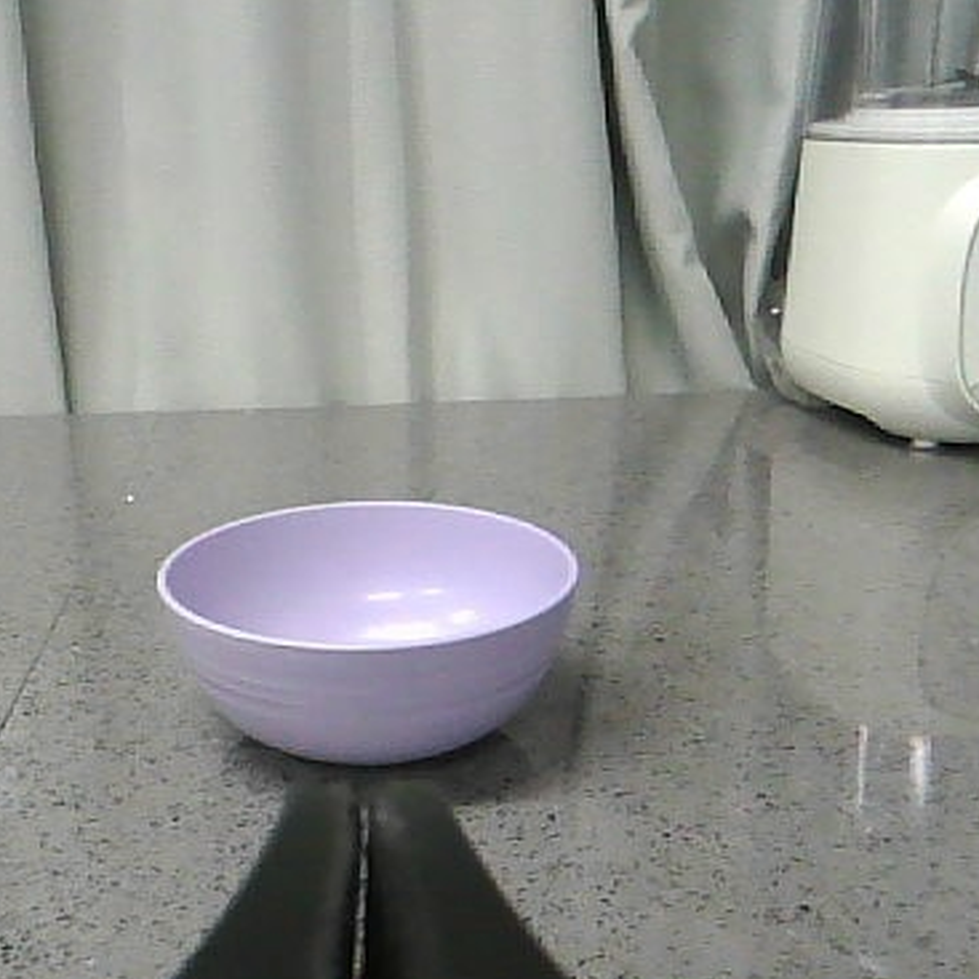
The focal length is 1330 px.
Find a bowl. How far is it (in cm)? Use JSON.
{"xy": [470, 590], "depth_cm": 46.9}
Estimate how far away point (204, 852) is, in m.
0.377
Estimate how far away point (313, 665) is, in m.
0.366
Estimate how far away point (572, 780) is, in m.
0.409
